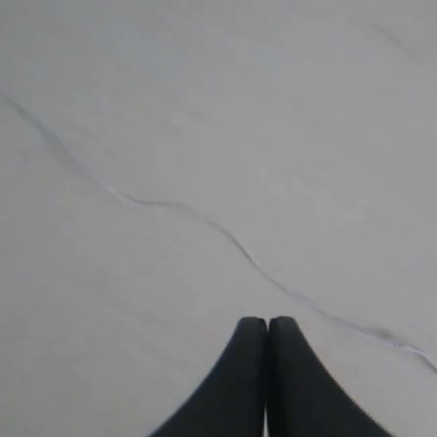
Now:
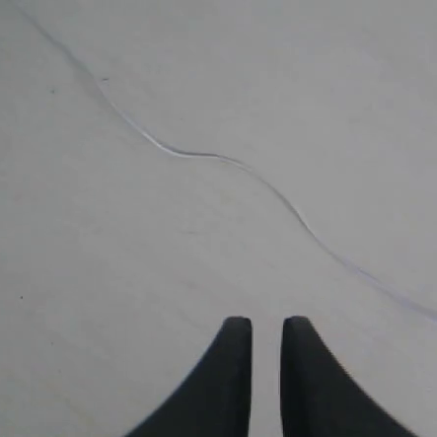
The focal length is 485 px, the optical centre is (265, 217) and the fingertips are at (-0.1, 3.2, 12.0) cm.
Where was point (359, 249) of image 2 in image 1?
[297, 275]
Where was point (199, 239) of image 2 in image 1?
[158, 277]
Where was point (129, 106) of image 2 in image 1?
[91, 163]
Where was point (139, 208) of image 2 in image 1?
[103, 253]
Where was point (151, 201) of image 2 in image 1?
[113, 246]
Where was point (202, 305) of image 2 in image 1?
[162, 336]
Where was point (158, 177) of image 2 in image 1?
[119, 224]
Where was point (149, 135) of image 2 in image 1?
[110, 188]
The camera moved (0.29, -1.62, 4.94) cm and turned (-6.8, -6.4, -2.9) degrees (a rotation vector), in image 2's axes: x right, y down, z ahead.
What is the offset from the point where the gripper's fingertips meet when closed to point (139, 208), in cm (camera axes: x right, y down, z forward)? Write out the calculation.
In image 1: (103, 253)
Lens distortion: small
Without the rotation = (103, 253) rotated by (6.8, 6.4, 2.9) degrees = (161, 188)
Parallax in x = 161 - 139 = 22 px
Pixels from centre = 161 - 265 = -104 px
Depth = (focal length * move right - pixels from centre * move ahead) / parallax = (485 * 0.29 - (-104) * 4.94) / 22 = (140.65 - (-513.76)) / 22 = 654.41 / 22 = 29.7 cm
Right of the camera = (x - centre x) * depth / focal length = (139 - 265) * 29.7 / 485 = -7.7 cm
Down from the camera = (y - centre y) * depth / focal length = (208 - 217) * 29.7 / 485 = -0.6 cm
From the fingertips = (right, down, depth) - fingertips = (-7.7, -0.6, 29.7) - (-0.1, 3.2, 12.0) = (-7.6, -3.8, 17.7) cm
Is that point where the fingertips would close? no
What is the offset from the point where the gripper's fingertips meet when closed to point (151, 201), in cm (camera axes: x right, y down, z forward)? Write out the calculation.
In image 1: (113, 246)
Lens distortion: small
Without the rotation = (113, 246) rotated by (6.8, 6.4, 2.9) degrees = (171, 182)
Parallax in x = 171 - 151 = 20 px
Pixels from centre = 171 - 265 = -94 px
Depth = (focal length * move right - pixels from centre * move ahead) / parallax = (485 * 0.29 - (-94) * 4.94) / 20 = (140.65 - (-464.36)) / 20 = 605.01 / 20 = 30.3 cm
Right of the camera = (x - centre x) * depth / focal length = (151 - 265) * 30.3 / 485 = -7.1 cm
Down from the camera = (y - centre y) * depth / focal length = (201 - 217) * 30.3 / 485 = -1.0 cm
From the fingertips = (right, down, depth) - fingertips = (-7.1, -1.0, 30.3) - (-0.1, 3.2, 12.0) = (-7.0, -4.2, 18.3) cm
Is that point where the fingertips would close? no
